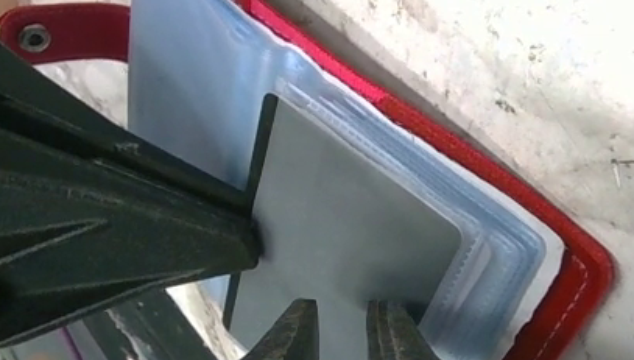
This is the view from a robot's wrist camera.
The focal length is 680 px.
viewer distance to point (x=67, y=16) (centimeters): 22
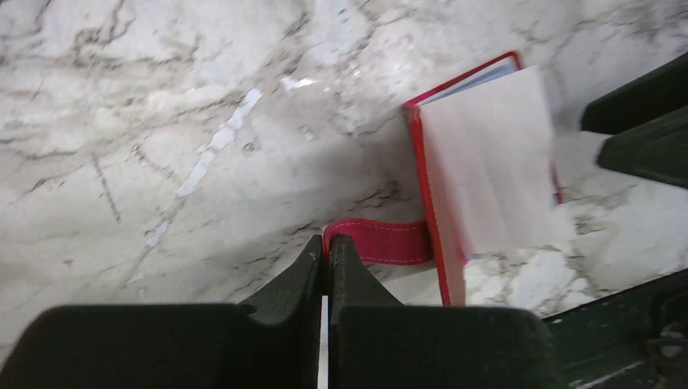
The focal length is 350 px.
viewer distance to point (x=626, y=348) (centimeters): 28
